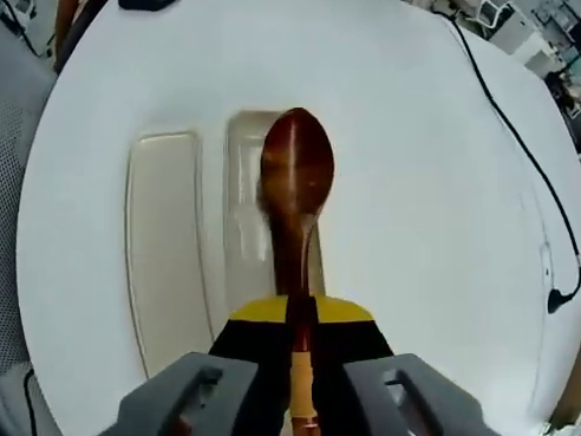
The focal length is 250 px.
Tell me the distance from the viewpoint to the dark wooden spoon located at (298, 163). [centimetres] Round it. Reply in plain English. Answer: Looking through the camera, the dark wooden spoon located at (298, 163) is about 14 centimetres away.
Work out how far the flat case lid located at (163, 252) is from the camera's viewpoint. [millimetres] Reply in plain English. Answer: The depth of the flat case lid located at (163, 252) is 141 millimetres.
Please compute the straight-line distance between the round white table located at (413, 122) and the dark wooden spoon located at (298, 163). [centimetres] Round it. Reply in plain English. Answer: In the real scene, the round white table located at (413, 122) and the dark wooden spoon located at (298, 163) are separated by 14 centimetres, point to point.
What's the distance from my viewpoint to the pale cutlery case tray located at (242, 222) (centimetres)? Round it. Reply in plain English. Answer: The distance from the camera to the pale cutlery case tray located at (242, 222) is 15 centimetres.
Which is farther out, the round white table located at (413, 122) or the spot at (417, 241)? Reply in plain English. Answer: Of the pair the round white table located at (413, 122) and the spot at (417, 241), the one farther out is the round white table located at (413, 122).
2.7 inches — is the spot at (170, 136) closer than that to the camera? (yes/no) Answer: no
